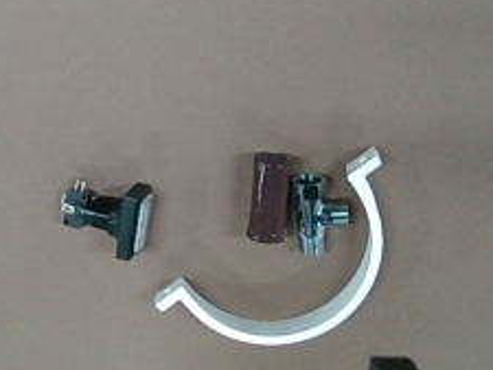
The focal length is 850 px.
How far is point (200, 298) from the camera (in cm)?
64.5
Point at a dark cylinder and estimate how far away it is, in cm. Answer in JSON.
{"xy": [268, 211], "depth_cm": 60.8}
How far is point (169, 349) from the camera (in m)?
0.66
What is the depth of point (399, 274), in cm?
63.6
